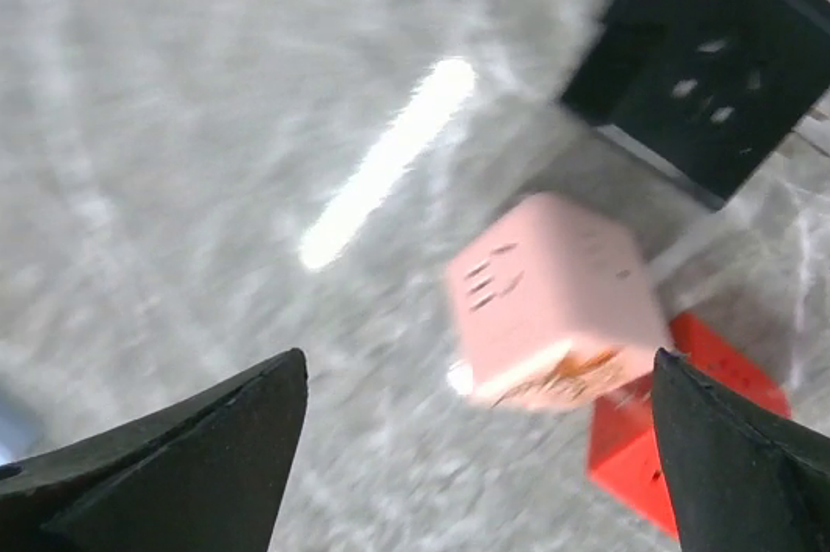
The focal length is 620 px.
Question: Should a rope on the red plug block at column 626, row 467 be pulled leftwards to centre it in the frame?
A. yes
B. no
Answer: A

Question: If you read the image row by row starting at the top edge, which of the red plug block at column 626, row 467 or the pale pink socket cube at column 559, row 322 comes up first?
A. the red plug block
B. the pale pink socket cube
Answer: B

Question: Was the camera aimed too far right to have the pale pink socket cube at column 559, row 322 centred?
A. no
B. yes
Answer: A

